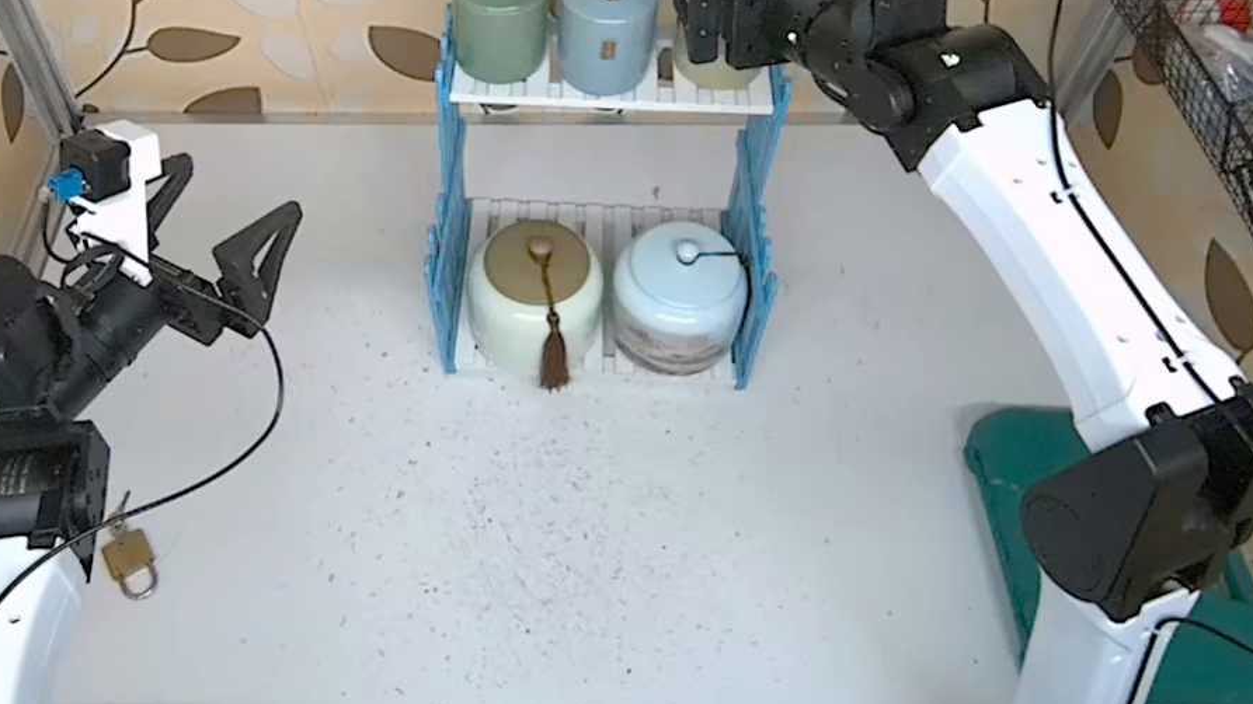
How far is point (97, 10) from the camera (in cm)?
114.9
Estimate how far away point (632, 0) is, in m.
0.810
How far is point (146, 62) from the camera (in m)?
1.208
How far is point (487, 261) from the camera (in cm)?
95.3
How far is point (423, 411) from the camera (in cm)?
99.3
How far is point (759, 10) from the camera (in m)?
0.721
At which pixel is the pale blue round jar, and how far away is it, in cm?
(678, 290), 91.7 cm
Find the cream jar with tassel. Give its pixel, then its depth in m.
(535, 285), 0.928 m
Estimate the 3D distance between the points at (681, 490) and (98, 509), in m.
0.548
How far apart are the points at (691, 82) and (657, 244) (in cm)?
15.6
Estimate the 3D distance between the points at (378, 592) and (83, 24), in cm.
71.2
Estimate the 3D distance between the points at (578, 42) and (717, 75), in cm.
13.3
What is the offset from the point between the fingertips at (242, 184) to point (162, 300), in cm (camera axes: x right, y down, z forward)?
-3.2, 7.3, -6.9
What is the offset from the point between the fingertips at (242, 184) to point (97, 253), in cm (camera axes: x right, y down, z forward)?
-5.4, 4.3, -11.3
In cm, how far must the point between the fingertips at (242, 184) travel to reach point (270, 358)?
16.7
